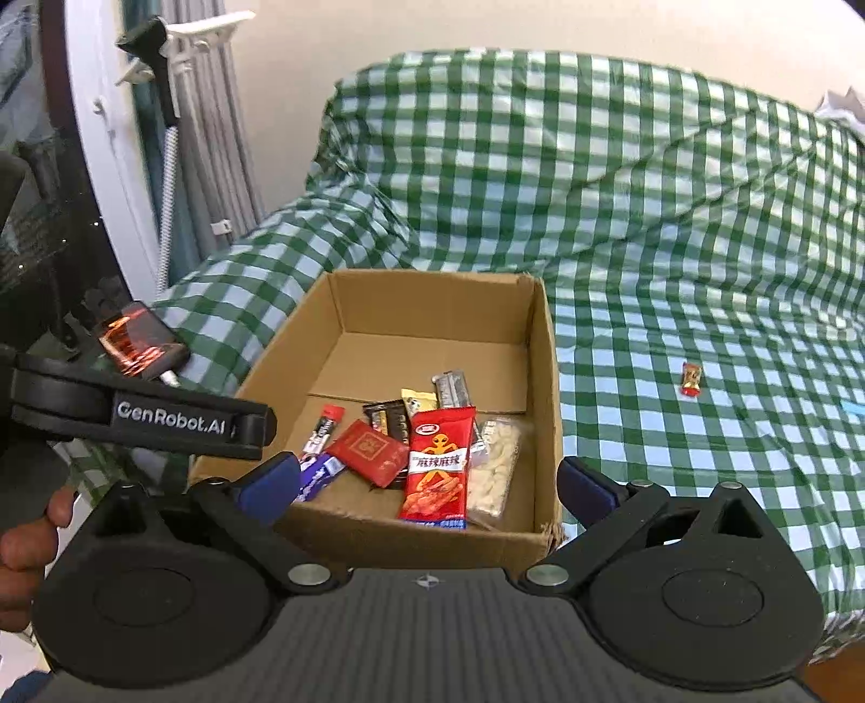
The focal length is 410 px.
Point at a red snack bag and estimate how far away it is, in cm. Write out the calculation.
Location: (439, 440)
Edges: (408, 462), (467, 468)
Size in the image = √((467 − 408)² + (468 − 462)²) = 59 px
Real size ≈ 5.4 cm
Distance from the camera = focal length × real size ÷ size in the image = 410 × 5.4 ÷ 59 = 37.5 cm
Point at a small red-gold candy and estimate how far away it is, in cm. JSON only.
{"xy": [692, 372], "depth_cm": 49.1}
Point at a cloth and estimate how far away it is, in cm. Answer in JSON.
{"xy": [686, 216], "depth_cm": 59.5}
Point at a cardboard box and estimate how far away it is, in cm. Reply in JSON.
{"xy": [365, 335], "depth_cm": 56.6}
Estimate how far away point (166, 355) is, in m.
0.334
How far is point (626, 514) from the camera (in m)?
0.075
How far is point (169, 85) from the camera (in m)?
0.532
